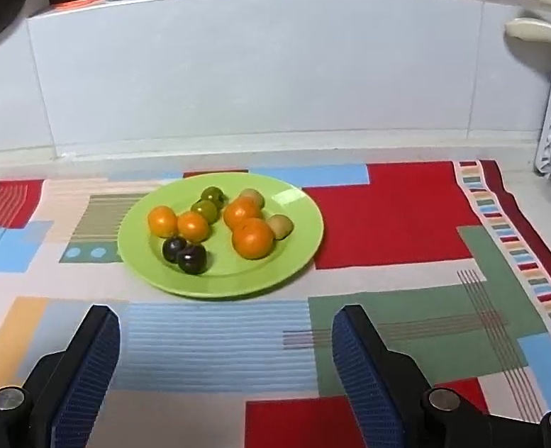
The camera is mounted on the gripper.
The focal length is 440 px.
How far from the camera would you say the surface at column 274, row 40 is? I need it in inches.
The camera is 19.2 in from the surface at column 274, row 40.
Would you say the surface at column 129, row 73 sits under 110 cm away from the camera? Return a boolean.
true
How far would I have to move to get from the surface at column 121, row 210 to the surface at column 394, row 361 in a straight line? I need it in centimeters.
Best guess: 48.2 cm.
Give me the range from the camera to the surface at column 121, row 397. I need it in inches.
The camera is 12.1 in from the surface at column 121, row 397.
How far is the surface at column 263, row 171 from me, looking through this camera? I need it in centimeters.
Estimated at 56.4 cm.
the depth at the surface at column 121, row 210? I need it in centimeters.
I'd estimate 52.1 cm.
